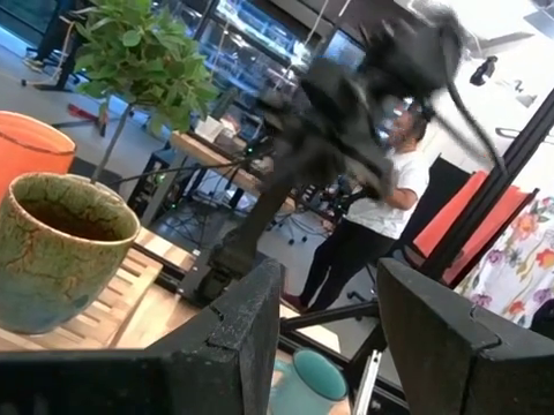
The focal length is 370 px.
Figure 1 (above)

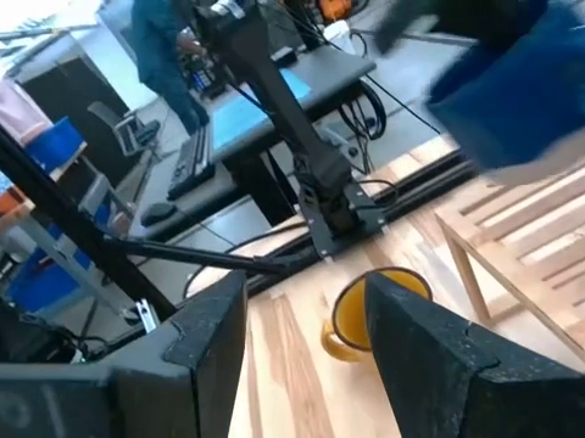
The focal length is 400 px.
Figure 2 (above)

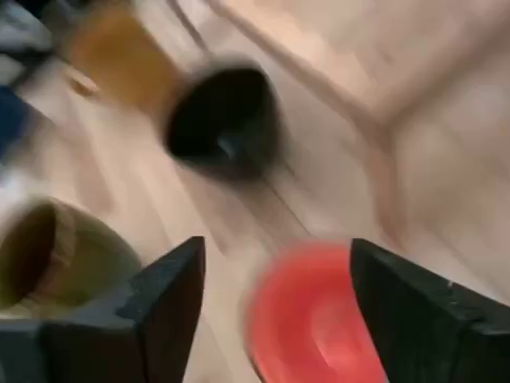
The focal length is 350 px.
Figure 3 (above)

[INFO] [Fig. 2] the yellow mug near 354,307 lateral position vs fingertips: 3.6 inches right.
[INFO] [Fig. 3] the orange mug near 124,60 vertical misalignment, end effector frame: 2.4 inches up.
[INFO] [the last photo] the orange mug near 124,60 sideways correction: 6.2 inches left.
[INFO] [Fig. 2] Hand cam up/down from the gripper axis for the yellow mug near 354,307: Down.
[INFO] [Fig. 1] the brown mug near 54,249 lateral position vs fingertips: 7.2 inches left.
